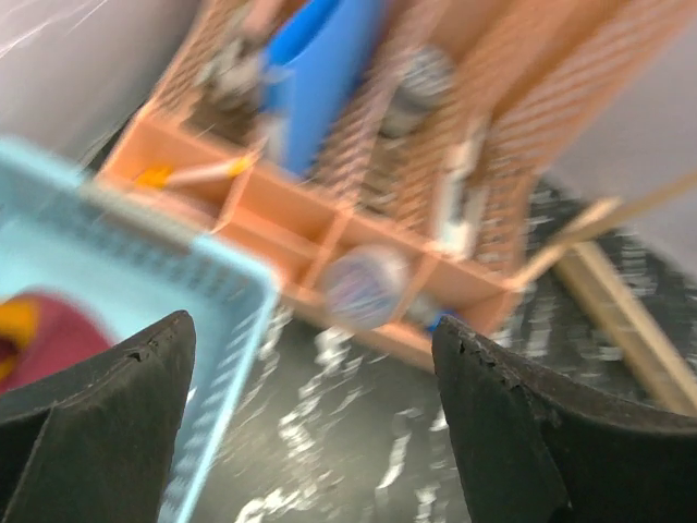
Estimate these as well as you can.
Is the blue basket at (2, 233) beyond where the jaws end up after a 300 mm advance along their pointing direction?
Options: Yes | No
No

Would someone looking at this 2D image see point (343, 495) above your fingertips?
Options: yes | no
no

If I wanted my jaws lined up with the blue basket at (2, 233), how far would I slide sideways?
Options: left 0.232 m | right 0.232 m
left 0.232 m

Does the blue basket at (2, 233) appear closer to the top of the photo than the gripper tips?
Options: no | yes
yes

